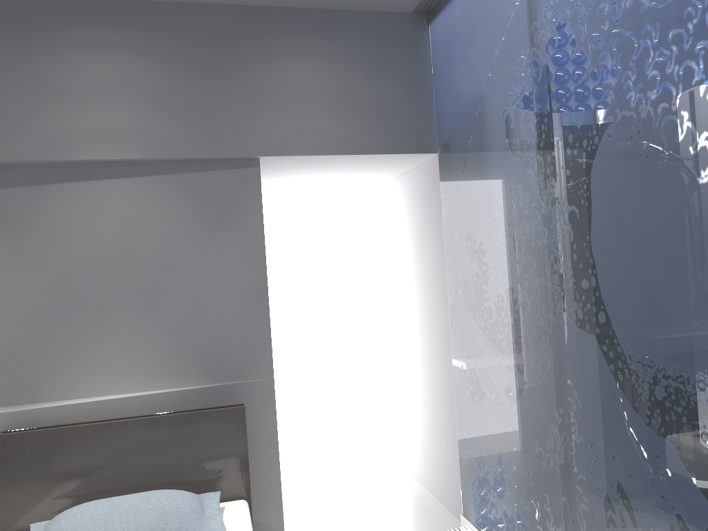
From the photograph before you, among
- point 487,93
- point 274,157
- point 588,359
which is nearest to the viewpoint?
point 588,359

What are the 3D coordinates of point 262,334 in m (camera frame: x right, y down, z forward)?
(-0.45, 0.34, 3.04)

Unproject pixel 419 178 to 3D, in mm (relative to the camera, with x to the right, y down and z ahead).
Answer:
(386, -516, 3619)

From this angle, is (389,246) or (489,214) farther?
(389,246)

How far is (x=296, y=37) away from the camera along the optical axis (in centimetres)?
309

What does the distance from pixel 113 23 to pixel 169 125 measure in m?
0.53

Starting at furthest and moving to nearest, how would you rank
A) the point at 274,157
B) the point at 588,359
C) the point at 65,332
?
the point at 274,157
the point at 65,332
the point at 588,359

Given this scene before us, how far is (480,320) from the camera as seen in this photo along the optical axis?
2.87 metres

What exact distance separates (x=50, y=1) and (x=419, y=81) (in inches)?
71.1

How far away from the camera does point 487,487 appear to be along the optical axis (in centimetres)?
291

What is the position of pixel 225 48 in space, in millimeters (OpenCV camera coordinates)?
(-626, -1061, 2992)

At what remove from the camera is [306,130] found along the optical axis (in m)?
3.09

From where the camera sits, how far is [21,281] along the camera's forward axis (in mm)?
2797

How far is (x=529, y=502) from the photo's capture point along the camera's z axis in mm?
2521

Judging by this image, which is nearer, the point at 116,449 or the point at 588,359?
the point at 588,359

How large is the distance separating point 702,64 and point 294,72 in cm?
202

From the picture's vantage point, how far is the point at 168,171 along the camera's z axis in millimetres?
2954

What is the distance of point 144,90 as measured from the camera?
2891mm

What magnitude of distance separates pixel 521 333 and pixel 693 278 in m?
0.98

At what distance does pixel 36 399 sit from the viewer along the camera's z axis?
110 inches

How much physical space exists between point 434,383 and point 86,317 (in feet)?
6.31

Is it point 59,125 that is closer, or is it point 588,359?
point 588,359

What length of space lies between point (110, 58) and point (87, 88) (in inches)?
7.1
